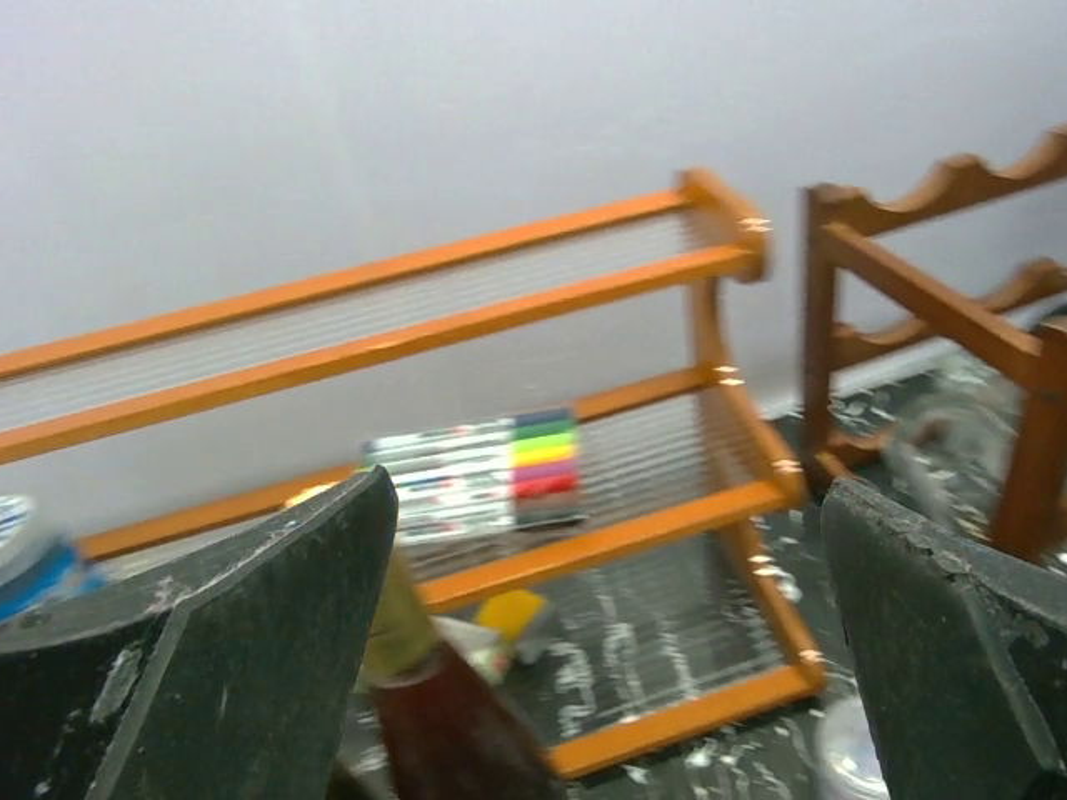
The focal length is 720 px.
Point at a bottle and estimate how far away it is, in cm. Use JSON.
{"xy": [462, 749], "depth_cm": 26.3}
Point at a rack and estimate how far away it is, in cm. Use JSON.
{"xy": [35, 400], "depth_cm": 37.0}
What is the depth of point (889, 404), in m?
0.705
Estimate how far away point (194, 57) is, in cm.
45.1
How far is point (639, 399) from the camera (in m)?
0.505
